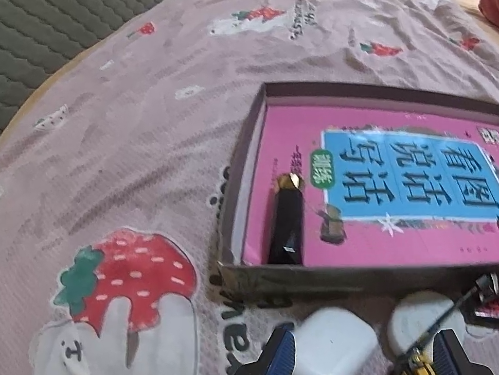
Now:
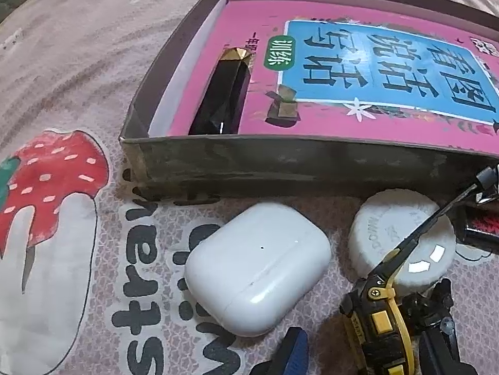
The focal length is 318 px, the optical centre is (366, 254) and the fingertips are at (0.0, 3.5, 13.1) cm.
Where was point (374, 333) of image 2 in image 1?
out of view
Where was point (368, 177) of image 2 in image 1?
[401, 286]
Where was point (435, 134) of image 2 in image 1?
[450, 240]
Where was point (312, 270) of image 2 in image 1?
[364, 353]
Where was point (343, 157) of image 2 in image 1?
[384, 276]
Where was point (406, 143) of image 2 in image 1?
[429, 265]
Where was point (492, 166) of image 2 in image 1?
[487, 274]
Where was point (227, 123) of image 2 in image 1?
[297, 250]
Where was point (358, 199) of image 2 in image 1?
[394, 299]
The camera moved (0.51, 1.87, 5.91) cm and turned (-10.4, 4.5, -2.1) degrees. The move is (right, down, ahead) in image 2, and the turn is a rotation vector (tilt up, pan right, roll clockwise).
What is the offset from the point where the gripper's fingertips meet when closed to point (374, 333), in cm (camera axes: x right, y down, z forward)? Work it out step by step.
Match in image 1: out of view, so can't triangulate
Depth by eye: about 10.6 cm
Right of the camera = (x - centre x) * depth / focal length = (374 - 366) * 10.6 / 318 = 0.3 cm
Down from the camera = (y - centre y) * depth / focal length = (333 - 254) * 10.6 / 318 = 2.6 cm
Offset = (right, down, depth) - fingertips = (0.3, 2.6, 10.6) - (0.0, 3.5, 13.1) = (0.3, -0.9, -2.5) cm
Would closing now pinch that exact spot? maybe
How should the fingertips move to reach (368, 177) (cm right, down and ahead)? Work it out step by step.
Match in image 1: (401, 286)
Lens distortion: small
With the camera's turn undone = (401, 286) rotated by (10.4, -4.5, 2.1) degrees = (376, 229)
Disparity in y = 229 - 177 = 52 px
Pixels from centre = 229 - 254 = -25 px
Depth = (focal length * move down - pixels from centre * move ahead) / disparity = (318 * 1.87 - (-25) * 5.91) / 52 = (594.66 - (-147.75)) / 52 = 742.41 / 52 = 14.3 cm
Right of the camera = (x - centre x) * depth / focal length = (368 - 366) * 14.3 / 318 = 0.1 cm
Down from the camera = (y - centre y) * depth / focal length = (177 - 254) * 14.3 / 318 = -3.5 cm
Offset = (right, down, depth) - fingertips = (0.1, -3.5, 14.3) - (0.0, 3.5, 13.1) = (0.1, -7.0, 1.2) cm
Would closing now pinch that exact spot? no
